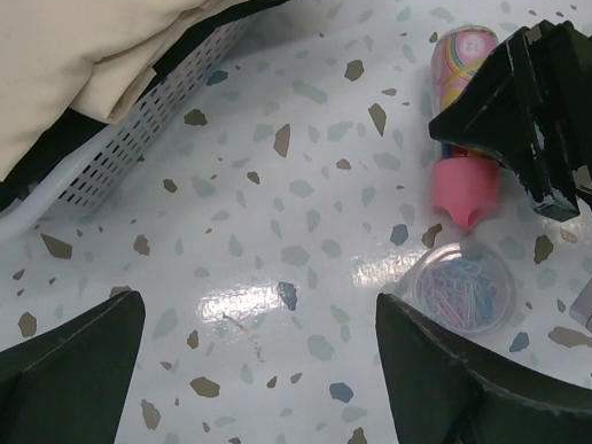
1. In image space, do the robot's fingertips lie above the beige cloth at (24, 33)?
No.
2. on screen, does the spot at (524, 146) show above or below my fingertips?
In the picture, the spot at (524, 146) is above the fingertips.
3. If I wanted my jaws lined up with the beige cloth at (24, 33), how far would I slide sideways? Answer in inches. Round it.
Probably 4in left.
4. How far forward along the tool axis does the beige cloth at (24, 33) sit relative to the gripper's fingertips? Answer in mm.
124mm in the pointing direction.
